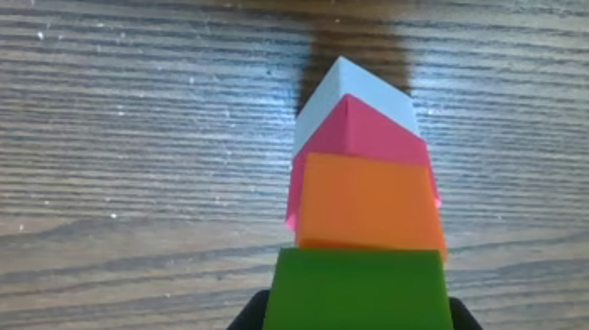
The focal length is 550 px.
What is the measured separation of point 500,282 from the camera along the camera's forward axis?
0.676ft

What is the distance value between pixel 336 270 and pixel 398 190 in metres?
0.027

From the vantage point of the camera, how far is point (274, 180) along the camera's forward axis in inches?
7.26

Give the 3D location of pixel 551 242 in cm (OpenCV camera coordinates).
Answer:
(9.5, 2.9, 19.3)

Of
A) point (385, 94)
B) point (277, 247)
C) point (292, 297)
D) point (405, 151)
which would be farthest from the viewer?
point (277, 247)

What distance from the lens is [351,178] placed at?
10.7 centimetres

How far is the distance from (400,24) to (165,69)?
6.9 centimetres

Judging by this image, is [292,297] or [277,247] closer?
[292,297]

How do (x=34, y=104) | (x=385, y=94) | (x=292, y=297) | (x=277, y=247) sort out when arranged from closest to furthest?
(x=292, y=297)
(x=385, y=94)
(x=34, y=104)
(x=277, y=247)

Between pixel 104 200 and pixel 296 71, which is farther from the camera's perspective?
pixel 104 200

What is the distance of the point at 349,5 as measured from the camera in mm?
149

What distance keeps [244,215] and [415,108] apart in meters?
0.070

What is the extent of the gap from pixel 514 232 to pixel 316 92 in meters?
0.091

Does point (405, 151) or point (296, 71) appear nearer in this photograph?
point (405, 151)

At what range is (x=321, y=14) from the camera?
0.151 meters

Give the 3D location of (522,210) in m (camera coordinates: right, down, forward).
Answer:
(0.081, 0.016, 0.185)

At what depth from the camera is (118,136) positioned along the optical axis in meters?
0.178

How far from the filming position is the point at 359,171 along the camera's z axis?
4.30 inches

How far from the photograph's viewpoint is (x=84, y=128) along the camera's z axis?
177 millimetres

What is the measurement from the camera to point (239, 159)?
180 millimetres

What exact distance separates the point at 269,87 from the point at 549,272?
12.9cm

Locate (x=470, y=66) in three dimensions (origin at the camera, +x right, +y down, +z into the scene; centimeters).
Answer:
(5.2, -2.9, 15.6)

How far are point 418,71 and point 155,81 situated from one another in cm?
7.8
